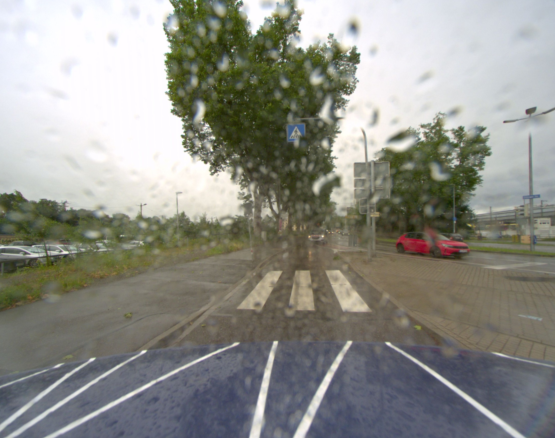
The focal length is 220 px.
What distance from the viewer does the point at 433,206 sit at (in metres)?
38.8

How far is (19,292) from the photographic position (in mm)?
5129

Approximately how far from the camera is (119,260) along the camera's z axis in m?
9.07

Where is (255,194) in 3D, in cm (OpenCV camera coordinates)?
(-248, -269, 2444)

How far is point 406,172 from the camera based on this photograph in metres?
35.7

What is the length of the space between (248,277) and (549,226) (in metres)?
94.2

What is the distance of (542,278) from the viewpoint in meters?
6.22

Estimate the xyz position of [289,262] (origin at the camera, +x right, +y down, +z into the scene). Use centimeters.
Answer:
(55, 208, 1024)

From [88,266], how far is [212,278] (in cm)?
532

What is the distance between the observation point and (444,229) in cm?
3881

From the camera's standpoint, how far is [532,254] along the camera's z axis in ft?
43.5

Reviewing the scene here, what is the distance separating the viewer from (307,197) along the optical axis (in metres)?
53.1

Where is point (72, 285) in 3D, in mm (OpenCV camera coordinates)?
(-5313, 1732, 5527)

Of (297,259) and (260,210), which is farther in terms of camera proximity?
(260,210)

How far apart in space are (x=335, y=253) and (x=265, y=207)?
2232 centimetres

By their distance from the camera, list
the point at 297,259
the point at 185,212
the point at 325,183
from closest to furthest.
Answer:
the point at 297,259 < the point at 185,212 < the point at 325,183

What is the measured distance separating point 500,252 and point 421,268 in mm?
11547

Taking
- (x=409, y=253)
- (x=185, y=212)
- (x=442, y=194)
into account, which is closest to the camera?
(x=409, y=253)

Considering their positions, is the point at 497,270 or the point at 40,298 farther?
the point at 497,270

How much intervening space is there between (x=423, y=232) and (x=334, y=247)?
34334mm

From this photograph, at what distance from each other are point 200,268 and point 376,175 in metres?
9.24

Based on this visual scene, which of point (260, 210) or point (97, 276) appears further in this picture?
point (260, 210)

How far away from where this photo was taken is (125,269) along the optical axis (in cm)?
816
